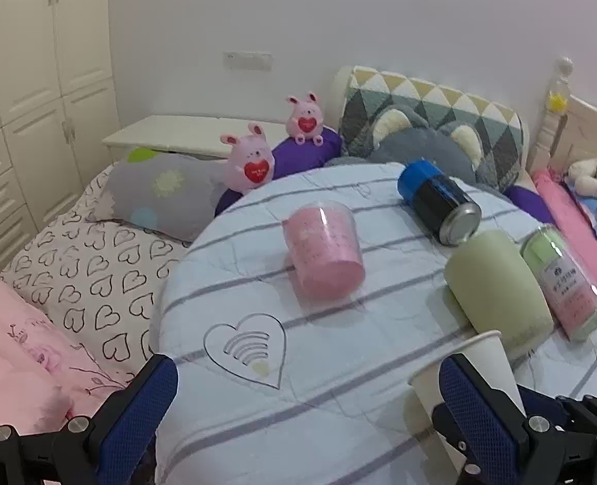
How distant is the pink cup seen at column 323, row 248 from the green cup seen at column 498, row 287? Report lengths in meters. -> 0.150 m.
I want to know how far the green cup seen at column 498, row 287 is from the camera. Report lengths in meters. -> 0.219 m.
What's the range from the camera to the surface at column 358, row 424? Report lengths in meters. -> 0.183 m.
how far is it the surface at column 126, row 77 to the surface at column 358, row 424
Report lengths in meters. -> 1.966 m.
